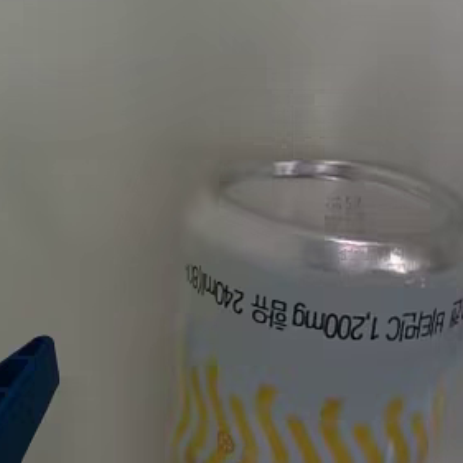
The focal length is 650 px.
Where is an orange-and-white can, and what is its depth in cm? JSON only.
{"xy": [325, 425], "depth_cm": 9.6}
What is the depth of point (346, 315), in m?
0.09
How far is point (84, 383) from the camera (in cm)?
16.4
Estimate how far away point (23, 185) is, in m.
0.15
